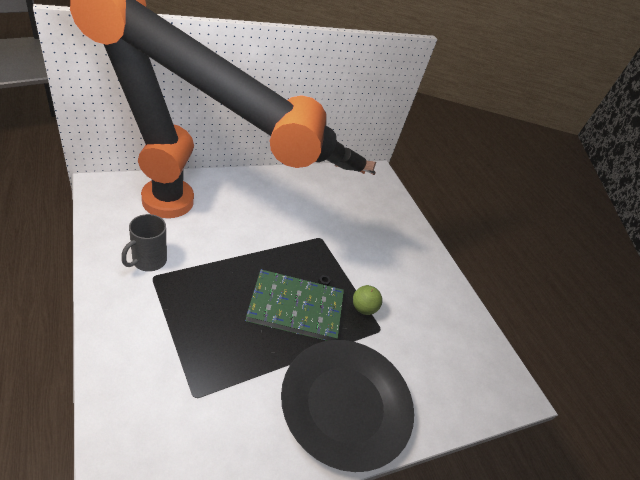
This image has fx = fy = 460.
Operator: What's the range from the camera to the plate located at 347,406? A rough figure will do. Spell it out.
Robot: nine hundred twenty-two millimetres
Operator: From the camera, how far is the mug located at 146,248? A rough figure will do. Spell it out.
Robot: nine hundred ninety-five millimetres
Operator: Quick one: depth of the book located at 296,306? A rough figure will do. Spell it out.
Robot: one thousand forty-three millimetres
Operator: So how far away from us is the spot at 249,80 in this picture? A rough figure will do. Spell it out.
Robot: eight hundred seventy-two millimetres
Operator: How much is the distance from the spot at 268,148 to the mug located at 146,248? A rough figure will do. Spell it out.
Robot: five hundred seventeen millimetres
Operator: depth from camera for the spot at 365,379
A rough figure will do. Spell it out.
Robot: nine hundred seventy-two millimetres
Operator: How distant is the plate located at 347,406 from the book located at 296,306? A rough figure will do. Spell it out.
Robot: two hundred forty-three millimetres
